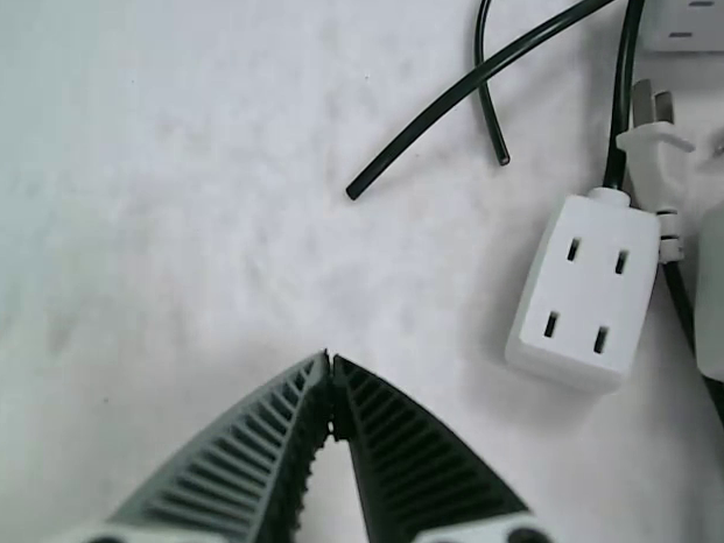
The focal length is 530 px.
### Determine whether the loose white two-prong plug located at (651, 133) is positioned at a distance of less than 100 millimeters from the camera. Write 1 for yes and 0 for no.
0

### Determine whether the white outlet block located at (584, 289) is positioned at a distance of less than 91 millimeters from the camera. Write 1 for yes and 0 for no.
0

### Determine whether point (511, 260) is positioned at a distance of less than 60 millimeters from the camera. Write 1 for yes and 0 for no.
0

### Determine whether point (112, 477) is positioned at a distance of less than 200 millimeters from the camera. Write 1 for yes and 0 for no.
1

